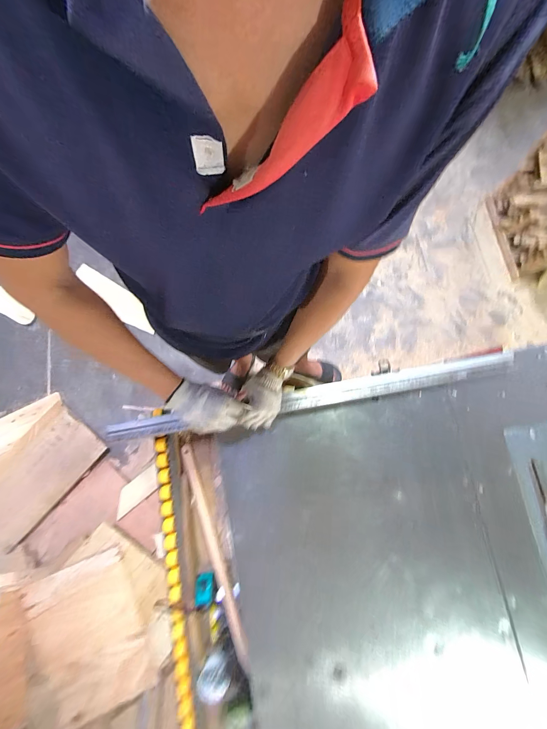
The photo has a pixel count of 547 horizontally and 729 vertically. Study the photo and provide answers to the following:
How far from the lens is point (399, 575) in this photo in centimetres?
58.7

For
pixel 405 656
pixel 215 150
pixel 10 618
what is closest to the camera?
pixel 215 150

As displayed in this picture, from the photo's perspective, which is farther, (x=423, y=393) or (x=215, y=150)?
(x=423, y=393)

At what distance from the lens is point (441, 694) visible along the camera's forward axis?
572 millimetres

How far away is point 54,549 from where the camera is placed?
1137 millimetres

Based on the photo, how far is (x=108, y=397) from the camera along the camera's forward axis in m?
1.298

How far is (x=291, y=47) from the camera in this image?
0.482 ft

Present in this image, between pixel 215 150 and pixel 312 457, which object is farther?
pixel 312 457

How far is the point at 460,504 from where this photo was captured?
24.40 inches

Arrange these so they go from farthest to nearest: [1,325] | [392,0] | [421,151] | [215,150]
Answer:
1. [1,325]
2. [421,151]
3. [215,150]
4. [392,0]

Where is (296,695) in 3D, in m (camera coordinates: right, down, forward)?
(0.046, 0.664, 0.551)

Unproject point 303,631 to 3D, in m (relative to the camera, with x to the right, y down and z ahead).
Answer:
(0.062, 0.551, 0.567)

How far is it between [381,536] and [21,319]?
5.476 ft

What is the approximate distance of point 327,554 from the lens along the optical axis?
0.600 metres

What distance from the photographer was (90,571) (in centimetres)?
107.9

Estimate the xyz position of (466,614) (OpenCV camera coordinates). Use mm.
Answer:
(401, 520, 571)

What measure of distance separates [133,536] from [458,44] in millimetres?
1506

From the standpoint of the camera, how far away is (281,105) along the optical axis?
17.1cm

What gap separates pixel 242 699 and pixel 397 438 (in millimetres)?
631

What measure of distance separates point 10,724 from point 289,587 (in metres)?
1.393

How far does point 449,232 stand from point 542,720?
1767mm

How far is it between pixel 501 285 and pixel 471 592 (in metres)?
1.410
